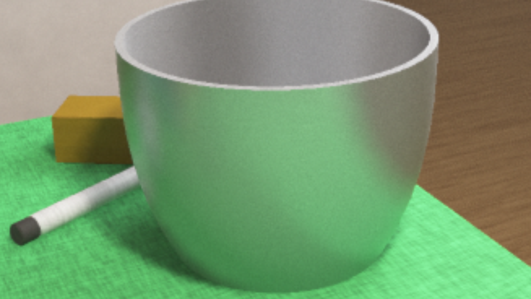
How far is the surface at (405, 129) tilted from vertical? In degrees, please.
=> 3
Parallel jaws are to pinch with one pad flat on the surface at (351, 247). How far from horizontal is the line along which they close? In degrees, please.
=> 20
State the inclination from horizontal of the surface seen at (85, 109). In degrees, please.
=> 1
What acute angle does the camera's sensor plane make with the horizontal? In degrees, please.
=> 65
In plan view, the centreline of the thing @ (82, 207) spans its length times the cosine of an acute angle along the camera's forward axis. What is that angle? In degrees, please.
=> 40
